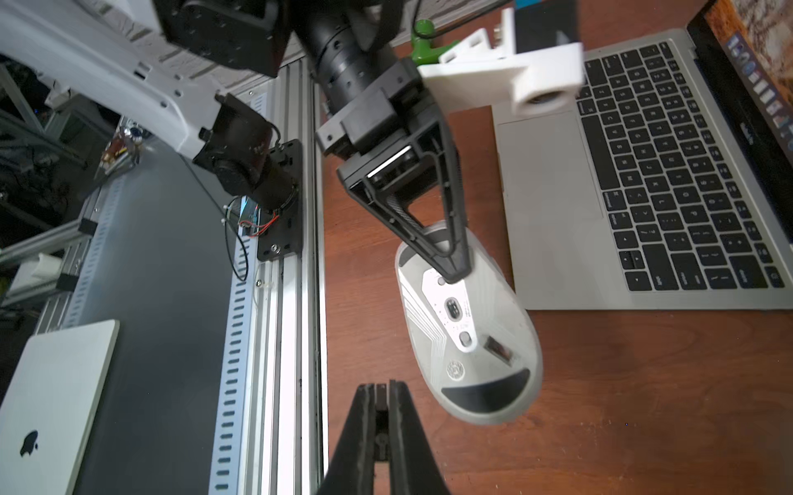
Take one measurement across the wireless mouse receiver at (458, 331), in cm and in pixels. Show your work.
True size ≈ 6.3 cm
Edges: (411, 343), (527, 314)
Size in the image = √((527 - 411)² + (343 - 314)²) = 120 px
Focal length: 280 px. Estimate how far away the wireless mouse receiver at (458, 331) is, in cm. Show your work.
Distance = focal length × true size / size in the image = 280 × 6.3 / 120 = 14.7 cm
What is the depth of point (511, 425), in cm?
24.9
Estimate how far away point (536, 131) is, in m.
0.330
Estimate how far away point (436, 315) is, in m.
0.156
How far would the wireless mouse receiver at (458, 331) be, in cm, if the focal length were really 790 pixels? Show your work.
Distance = focal length × true size / size in the image = 790 × 6.3 / 120 = 41.5 cm
